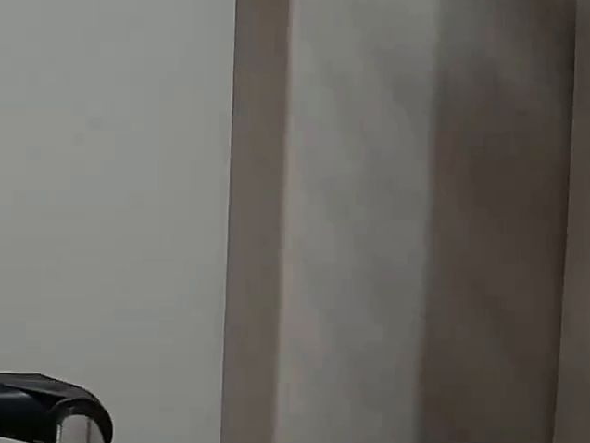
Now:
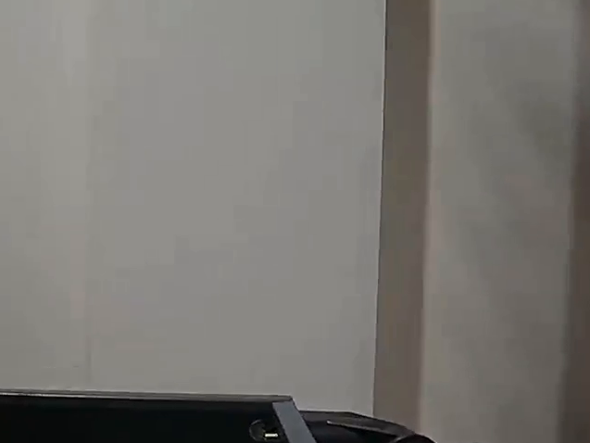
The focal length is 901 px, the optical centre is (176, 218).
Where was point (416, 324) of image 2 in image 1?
[274, 282]
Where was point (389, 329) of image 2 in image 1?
[247, 287]
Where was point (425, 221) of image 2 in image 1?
[283, 179]
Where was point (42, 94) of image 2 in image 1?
out of view
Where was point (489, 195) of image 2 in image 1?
[347, 153]
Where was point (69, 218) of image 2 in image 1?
out of view
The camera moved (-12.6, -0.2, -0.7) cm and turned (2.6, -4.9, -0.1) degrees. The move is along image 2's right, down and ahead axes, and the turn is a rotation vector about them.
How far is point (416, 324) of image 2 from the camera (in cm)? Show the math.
Same point in image 1: (274, 282)
Lens distortion: small
With the camera's turn undone = (274, 282) rotated by (-2.6, 4.9, 0.1) degrees = (353, 325)
Shift in x = 353 - 416 = -63 px
Pixels from centre = 353 - 176 = 177 px
Depth = (focal length × move right - pixels from centre × move ahead) / shift = (901 × (-12.6) - 177 × (-0.7)) / (-63) = (-11352.6 - (-123.9)) / (-63) = -11228.7 / (-63) = 178.2 cm
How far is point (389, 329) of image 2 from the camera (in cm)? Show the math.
Same point in image 1: (247, 287)
Lens distortion: small
With the camera's turn undone = (247, 287) rotated by (-2.6, 4.9, 0.1) degrees = (326, 329)
Shift in x = 326 - 389 = -63 px
Pixels from centre = 326 - 176 = 150 px
Depth = (focal length × move right - pixels from centre × move ahead) / shift = (901 × (-12.6) - 150 × (-0.7)) / (-63) = (-11352.6 - (-105)) / (-63) = -11247.6 / (-63) = 178.5 cm
